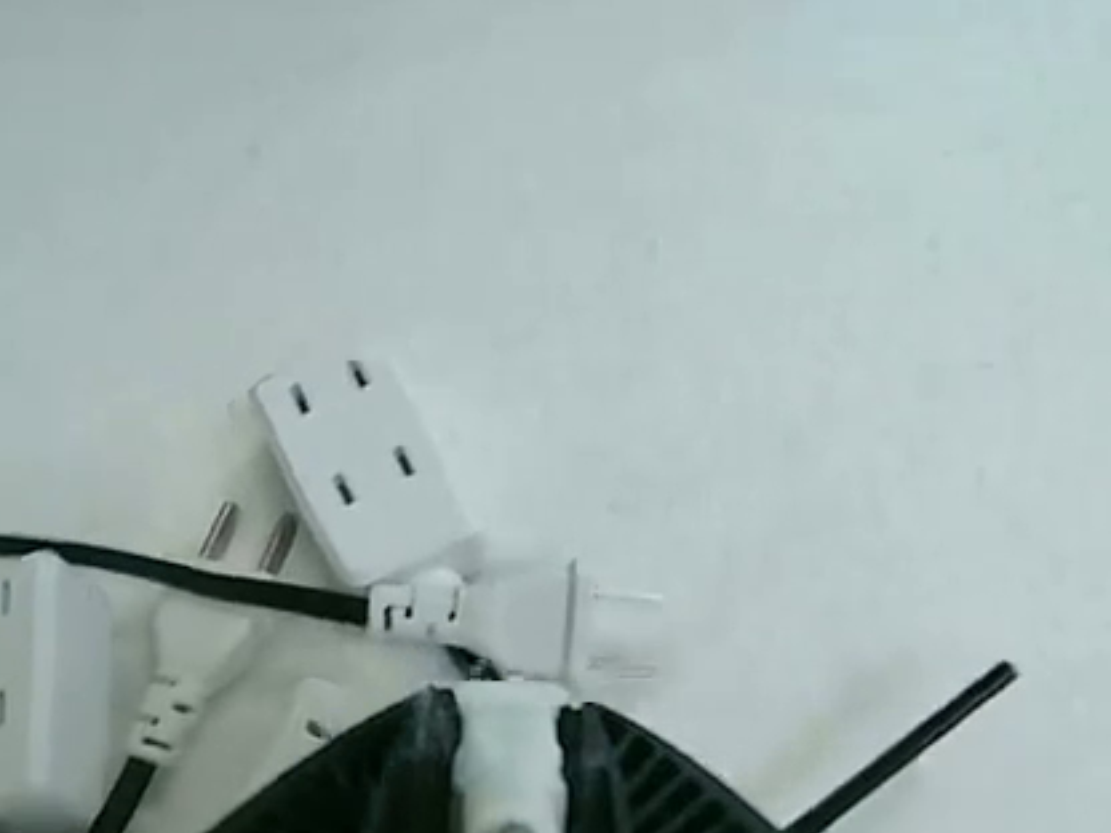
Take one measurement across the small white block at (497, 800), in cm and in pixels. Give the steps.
Real size: about 1.1 cm
Opposite edges: (460, 800), (567, 800)
Apparent size = 567 - 460 = 107 px
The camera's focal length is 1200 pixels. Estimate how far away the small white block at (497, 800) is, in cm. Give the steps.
Depth = focal length * real size / apparent size = 1200 * 1.1 / 107 = 12.3 cm
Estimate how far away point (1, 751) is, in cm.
19.7
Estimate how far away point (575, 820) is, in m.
0.123
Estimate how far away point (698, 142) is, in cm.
27.6
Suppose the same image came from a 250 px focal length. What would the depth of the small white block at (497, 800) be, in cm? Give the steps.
Depth = focal length * real size / apparent size = 250 * 1.1 / 107 = 2.6 cm
